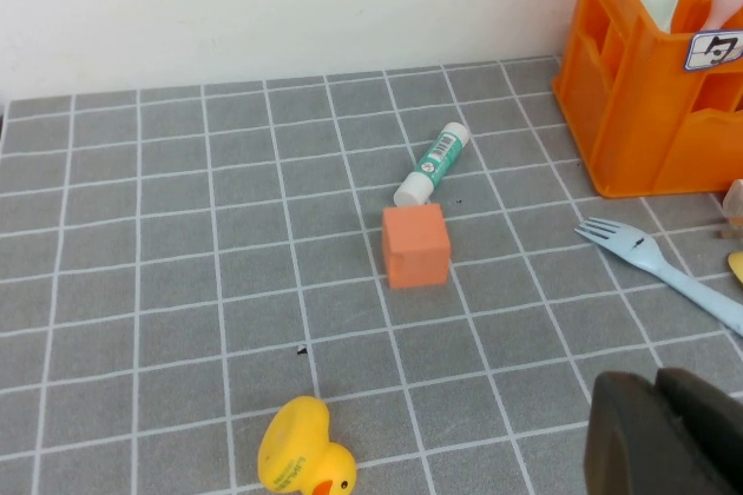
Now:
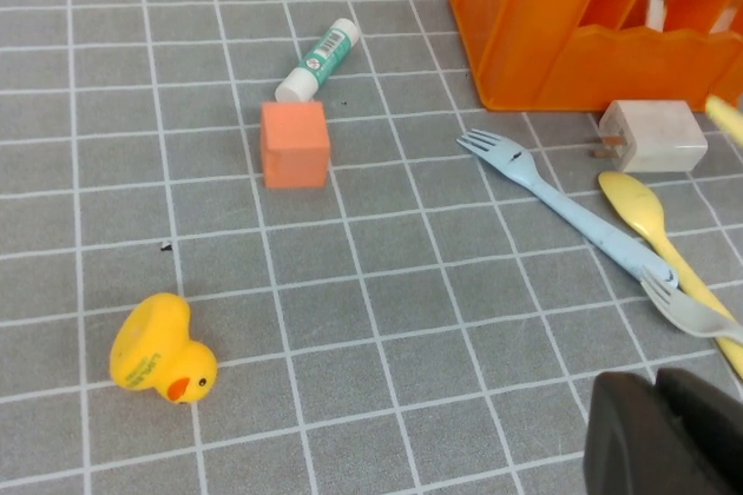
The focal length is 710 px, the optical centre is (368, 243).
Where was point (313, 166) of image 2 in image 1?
[434, 265]
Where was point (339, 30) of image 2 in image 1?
[449, 133]
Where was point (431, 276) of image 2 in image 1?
[561, 369]
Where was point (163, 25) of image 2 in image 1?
[288, 143]
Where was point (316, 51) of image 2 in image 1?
[430, 155]
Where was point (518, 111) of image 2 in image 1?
[635, 196]
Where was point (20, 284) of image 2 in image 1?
[174, 392]
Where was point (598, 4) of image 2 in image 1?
[709, 89]
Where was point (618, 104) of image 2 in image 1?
[741, 183]
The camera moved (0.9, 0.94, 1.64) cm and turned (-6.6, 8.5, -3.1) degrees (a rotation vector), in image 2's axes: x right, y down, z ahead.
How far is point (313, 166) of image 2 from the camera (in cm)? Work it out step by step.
In image 1: (434, 265)
Lens distortion: small
Corrected for the turn = (434, 265) rotated by (6.6, -8.5, 3.1) degrees = (329, 184)
Disparity in y = 184 - 166 = 18 px
Pixels from centre = 184 - 243 = -59 px
Depth = (focal length · move down - pixels from centre · move ahead) / disparity = (710 · 0.94 - (-59) · 1.64) / 18 = (667.4 - (-96.76)) / 18 = 764.16 / 18 = 42.5 cm
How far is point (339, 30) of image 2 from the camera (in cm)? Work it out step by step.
In image 1: (449, 133)
Lens distortion: small
Corrected for the turn = (449, 133) rotated by (6.6, -8.5, 3.1) degrees = (352, 50)
Disparity in y = 50 - 30 = 20 px
Pixels from centre = 50 - 243 = -193 px
Depth = (focal length · move down - pixels from centre · move ahead) / disparity = (710 · 0.94 - (-193) · 1.64) / 20 = (667.4 - (-316.52)) / 20 = 983.92 / 20 = 49.2 cm
